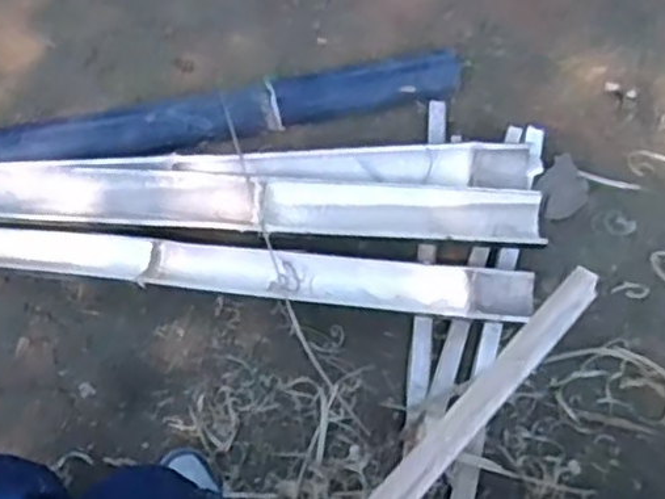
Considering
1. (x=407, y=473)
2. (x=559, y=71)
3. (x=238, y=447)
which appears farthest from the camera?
(x=559, y=71)

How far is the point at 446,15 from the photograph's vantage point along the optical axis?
164.6cm

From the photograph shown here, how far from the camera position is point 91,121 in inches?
54.84

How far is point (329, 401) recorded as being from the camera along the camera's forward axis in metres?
1.148

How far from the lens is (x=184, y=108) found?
140.4 centimetres

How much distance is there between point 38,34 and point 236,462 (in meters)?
0.938

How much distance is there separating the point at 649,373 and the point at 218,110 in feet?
2.564

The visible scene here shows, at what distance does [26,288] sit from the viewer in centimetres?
124.2

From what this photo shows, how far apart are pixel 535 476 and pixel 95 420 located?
59.7 centimetres

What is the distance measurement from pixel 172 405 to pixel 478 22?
954mm

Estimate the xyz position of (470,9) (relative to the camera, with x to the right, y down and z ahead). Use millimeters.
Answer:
(270, -470, 1650)

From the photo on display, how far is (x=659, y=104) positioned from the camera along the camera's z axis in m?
1.511

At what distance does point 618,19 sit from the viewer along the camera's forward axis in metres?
1.643

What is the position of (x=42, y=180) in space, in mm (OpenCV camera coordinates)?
(-462, -110, 1313)

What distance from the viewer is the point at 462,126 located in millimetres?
1469

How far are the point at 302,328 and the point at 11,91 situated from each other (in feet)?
2.379

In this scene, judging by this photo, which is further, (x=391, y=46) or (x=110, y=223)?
(x=391, y=46)

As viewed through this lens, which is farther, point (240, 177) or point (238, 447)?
point (240, 177)

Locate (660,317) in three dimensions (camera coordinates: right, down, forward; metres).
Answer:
(0.484, 0.100, 1.252)

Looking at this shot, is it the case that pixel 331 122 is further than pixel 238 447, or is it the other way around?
pixel 331 122

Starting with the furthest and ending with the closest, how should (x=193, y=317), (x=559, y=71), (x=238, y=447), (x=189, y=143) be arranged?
(x=559, y=71), (x=189, y=143), (x=193, y=317), (x=238, y=447)

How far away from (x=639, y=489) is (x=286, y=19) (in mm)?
1048

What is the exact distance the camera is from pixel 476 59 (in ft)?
5.146
